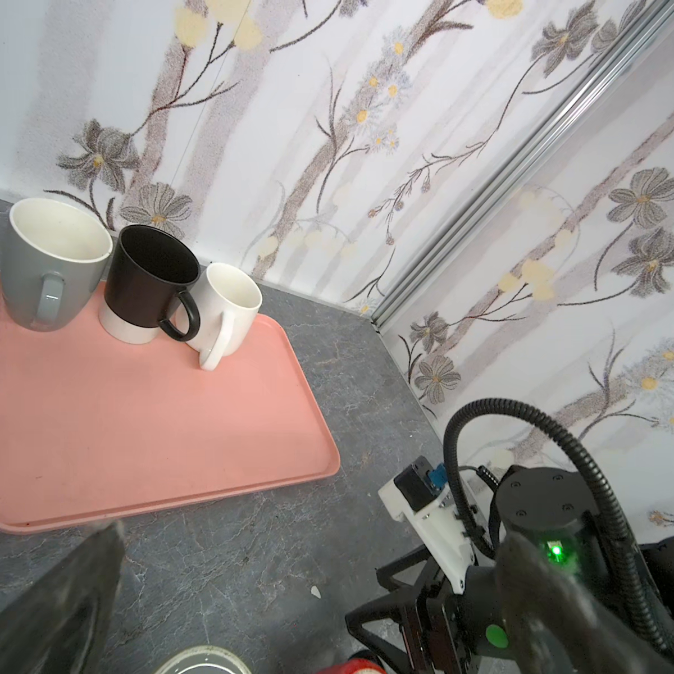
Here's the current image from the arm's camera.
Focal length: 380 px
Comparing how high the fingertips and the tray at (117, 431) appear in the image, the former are lower.
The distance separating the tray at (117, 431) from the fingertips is 0.322 meters.
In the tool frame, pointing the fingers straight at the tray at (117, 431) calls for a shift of 0.178 meters to the left and 0.151 meters down.
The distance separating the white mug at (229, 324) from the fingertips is 0.369 meters.
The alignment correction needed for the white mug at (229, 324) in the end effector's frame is 0.087 meters to the left and 0.104 meters down.
